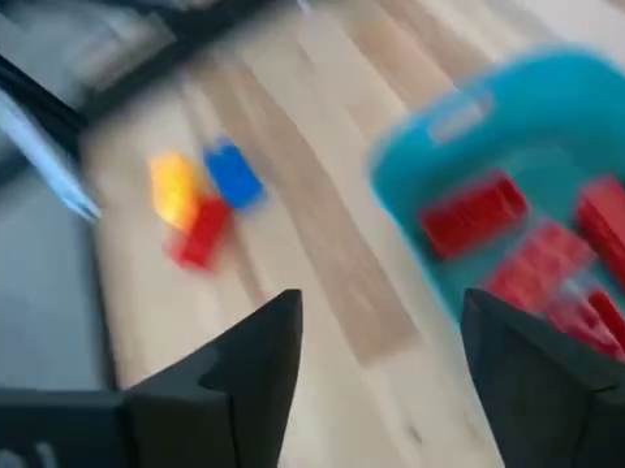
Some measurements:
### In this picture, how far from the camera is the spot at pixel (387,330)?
28.6 centimeters

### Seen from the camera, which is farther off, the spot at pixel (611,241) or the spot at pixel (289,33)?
the spot at pixel (289,33)

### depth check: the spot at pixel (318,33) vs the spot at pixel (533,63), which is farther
the spot at pixel (318,33)

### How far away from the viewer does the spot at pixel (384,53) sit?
38.7 centimeters

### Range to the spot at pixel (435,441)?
24.7 centimeters

